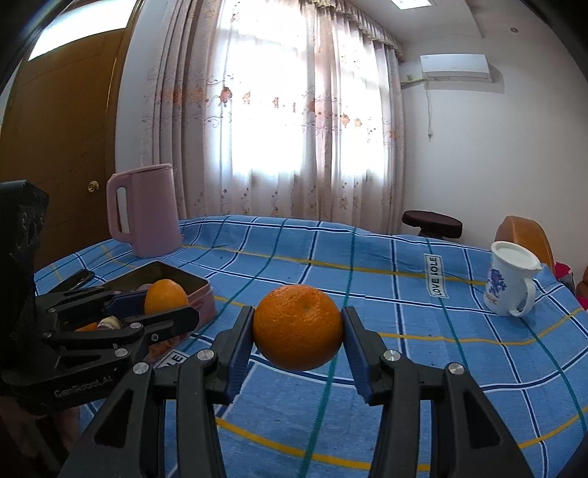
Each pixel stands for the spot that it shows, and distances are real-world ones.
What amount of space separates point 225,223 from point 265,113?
970 mm

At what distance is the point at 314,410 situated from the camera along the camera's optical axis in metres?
0.153

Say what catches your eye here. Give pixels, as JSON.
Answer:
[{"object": "tin", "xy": [191, 285]}]

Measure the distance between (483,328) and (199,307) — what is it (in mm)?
377

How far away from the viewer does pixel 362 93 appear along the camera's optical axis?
5.120 ft

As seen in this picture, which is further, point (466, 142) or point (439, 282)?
point (466, 142)

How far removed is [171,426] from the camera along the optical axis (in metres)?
0.121

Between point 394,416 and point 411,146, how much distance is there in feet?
8.858

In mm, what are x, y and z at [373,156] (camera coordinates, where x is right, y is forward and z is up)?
(724, 1894, 908)

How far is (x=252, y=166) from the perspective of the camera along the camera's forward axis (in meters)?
1.252

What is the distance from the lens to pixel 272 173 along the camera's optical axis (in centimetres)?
131.8

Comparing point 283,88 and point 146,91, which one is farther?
point 283,88

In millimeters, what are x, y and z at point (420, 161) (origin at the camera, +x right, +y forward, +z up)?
(1374, 2069, 1011)

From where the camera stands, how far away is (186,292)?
305mm

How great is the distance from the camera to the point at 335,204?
1709mm

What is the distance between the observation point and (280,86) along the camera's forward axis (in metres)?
1.124

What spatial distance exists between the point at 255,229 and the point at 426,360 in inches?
16.31

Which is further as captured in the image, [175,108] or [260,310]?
[175,108]
